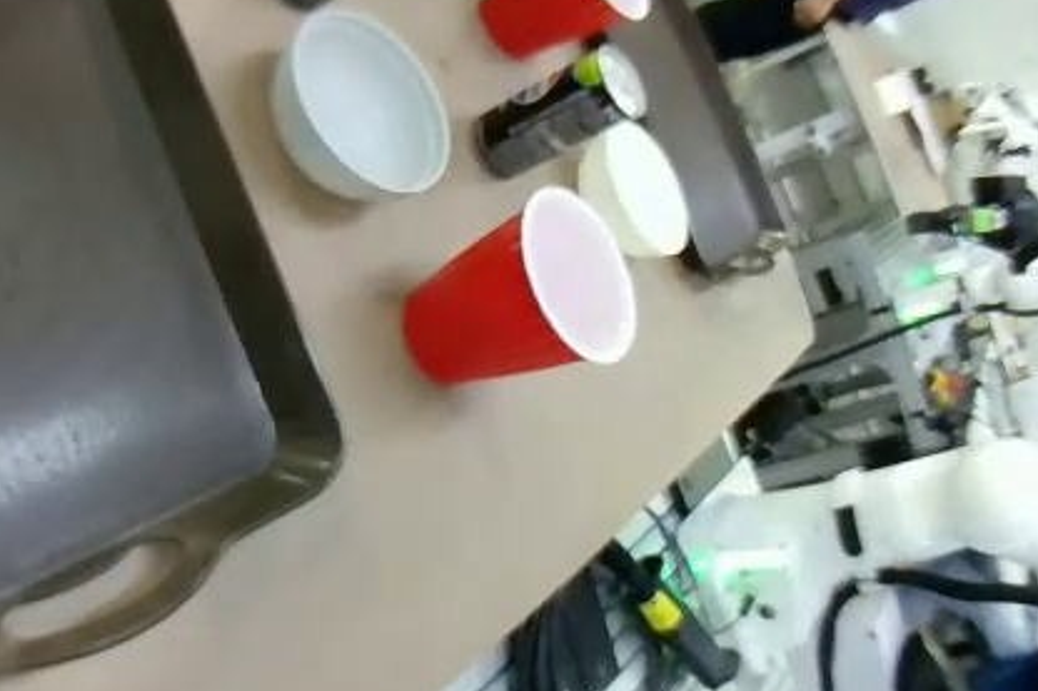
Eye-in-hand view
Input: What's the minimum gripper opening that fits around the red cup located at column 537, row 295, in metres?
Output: Around 0.079 metres across.
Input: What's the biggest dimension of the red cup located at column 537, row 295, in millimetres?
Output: 126 millimetres, roughly.
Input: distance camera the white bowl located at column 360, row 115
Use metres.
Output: Its depth is about 0.513 metres.
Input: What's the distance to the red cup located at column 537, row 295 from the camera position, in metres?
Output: It's roughly 0.435 metres from the lens.
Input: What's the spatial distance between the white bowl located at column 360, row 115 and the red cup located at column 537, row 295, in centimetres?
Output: Somewhere around 16.9 centimetres.
